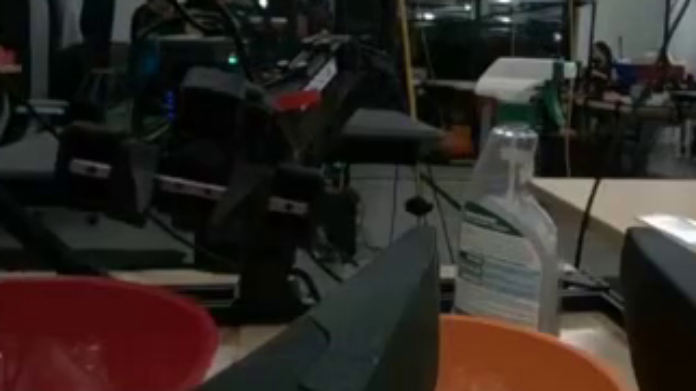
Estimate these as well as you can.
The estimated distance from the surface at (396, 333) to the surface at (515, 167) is 0.540 m.
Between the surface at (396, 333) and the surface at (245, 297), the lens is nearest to the surface at (396, 333).
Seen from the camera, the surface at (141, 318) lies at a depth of 0.486 m.
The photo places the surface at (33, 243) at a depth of 0.728 m.
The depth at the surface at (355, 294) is 0.080 m.
